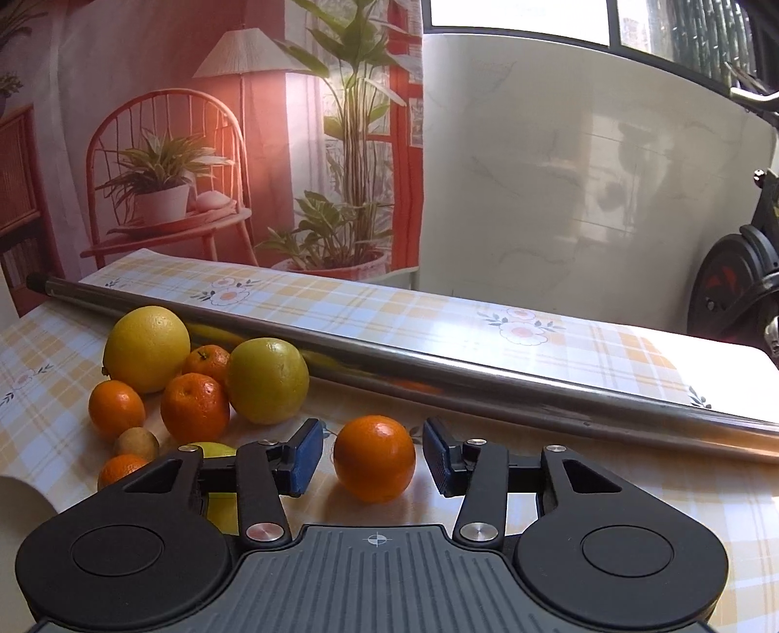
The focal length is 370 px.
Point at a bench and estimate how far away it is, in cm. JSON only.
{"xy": [454, 333], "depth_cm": 27.1}
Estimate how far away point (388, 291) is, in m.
0.337
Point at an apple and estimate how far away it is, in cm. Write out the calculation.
Position in the image: (268, 380)
Endpoints: (267, 337), (267, 425)
Span in the image = 425 - 337 = 88 px
Real span ≈ 4.5 cm
Depth = focal length · real span / span in the image = 370 · 4.5 / 88 = 18.9 cm
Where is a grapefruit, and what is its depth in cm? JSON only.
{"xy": [145, 348], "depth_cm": 18.7}
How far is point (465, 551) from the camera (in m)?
0.053
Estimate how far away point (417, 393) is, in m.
0.193
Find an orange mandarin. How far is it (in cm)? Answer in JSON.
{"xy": [373, 458], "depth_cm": 13.8}
